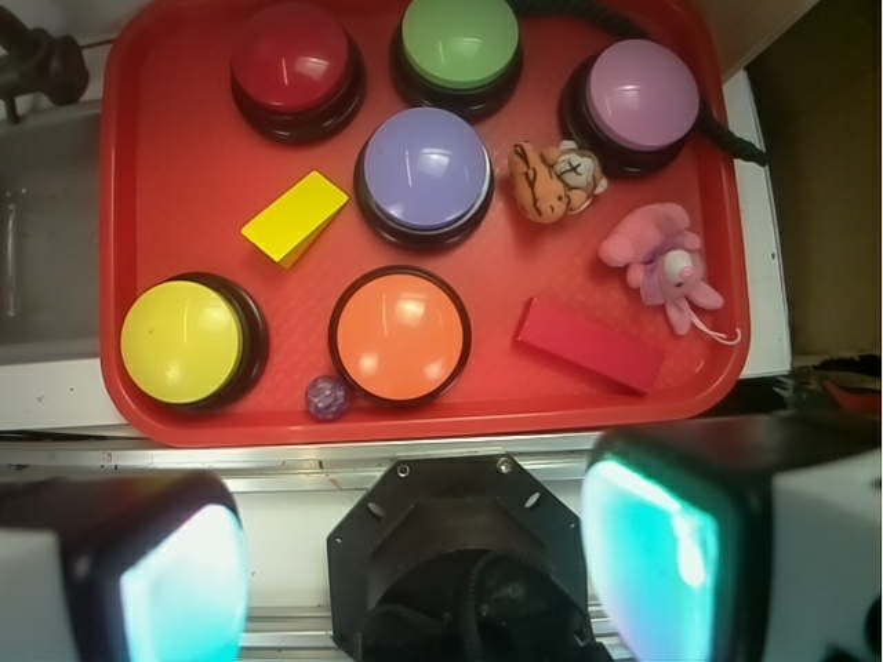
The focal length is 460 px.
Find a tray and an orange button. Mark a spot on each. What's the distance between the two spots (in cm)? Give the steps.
Tray: pixel (178, 222), depth ~ 29.0 cm
Orange button: pixel (400, 334), depth ~ 25.7 cm
Offset in the image plane ~ 16.3 cm
Depth offset = 29.0 - 25.7 = 3.3 cm
Straight-line distance = sqrt(offset in the image plane**2 + depth offset**2) = sqrt(16.3**2 + 3.3**2) = 16.6 cm
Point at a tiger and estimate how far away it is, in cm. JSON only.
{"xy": [553, 181], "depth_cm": 26.7}
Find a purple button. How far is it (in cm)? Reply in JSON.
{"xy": [424, 171], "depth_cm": 25.9}
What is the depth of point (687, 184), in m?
0.299
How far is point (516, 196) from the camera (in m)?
0.278
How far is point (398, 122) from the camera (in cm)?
26.1
